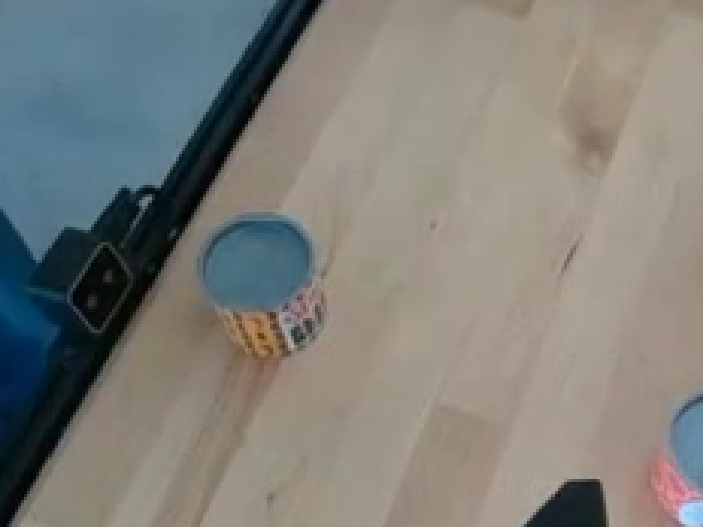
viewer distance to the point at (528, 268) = 61.1 cm
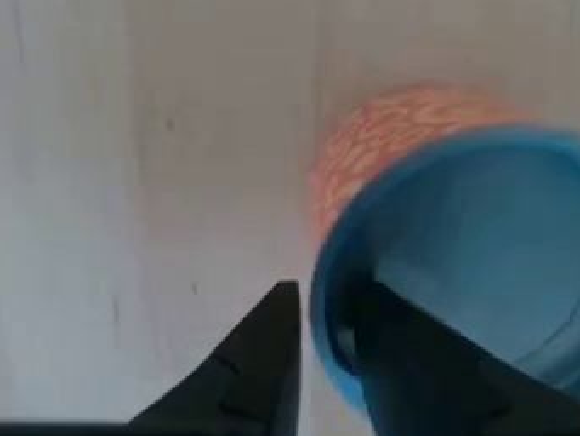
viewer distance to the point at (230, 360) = 7.0 cm
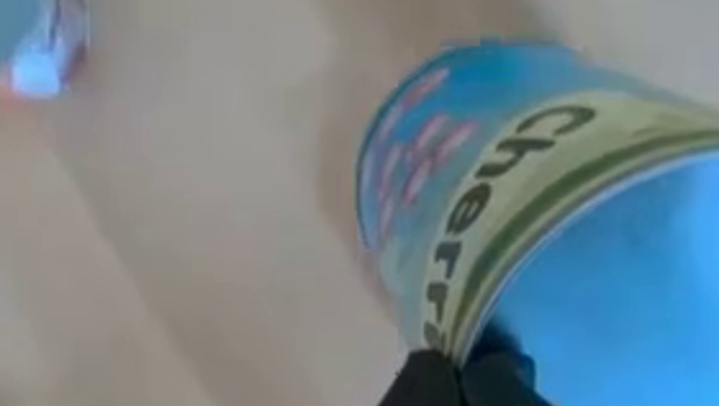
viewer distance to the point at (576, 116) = 12.5 cm
